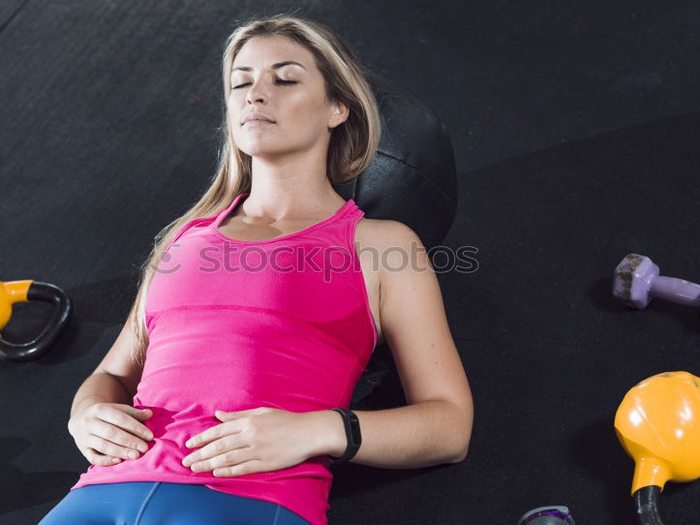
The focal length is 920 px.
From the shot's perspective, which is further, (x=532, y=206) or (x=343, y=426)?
(x=532, y=206)

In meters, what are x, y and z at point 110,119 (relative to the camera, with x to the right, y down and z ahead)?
(-0.81, -0.48, 3.09)

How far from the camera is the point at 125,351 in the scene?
1902mm

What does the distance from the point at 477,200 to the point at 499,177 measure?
0.11 m

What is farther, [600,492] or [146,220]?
[146,220]

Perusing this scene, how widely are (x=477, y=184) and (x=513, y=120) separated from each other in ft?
0.97

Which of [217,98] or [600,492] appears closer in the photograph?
[600,492]

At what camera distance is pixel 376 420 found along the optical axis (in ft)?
5.35

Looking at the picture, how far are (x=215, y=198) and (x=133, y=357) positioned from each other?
40cm

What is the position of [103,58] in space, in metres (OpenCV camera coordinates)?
(-0.91, -0.76, 3.38)

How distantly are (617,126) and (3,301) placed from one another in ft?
5.68

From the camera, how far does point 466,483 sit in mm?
1840

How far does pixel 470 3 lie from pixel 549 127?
29.6 inches

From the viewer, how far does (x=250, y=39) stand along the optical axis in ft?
6.46

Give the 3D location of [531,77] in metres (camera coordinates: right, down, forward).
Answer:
(0.55, -0.57, 2.85)

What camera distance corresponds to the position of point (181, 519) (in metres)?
1.47

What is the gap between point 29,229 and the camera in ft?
8.92

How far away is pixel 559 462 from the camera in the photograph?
1.84 meters

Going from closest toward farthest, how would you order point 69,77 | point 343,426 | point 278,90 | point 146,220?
1. point 343,426
2. point 278,90
3. point 146,220
4. point 69,77

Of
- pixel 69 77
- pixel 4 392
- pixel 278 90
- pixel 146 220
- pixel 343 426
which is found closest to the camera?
pixel 343 426

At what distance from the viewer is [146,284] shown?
1.89 meters

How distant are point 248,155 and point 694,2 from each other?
1705 mm

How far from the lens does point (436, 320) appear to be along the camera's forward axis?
5.72ft
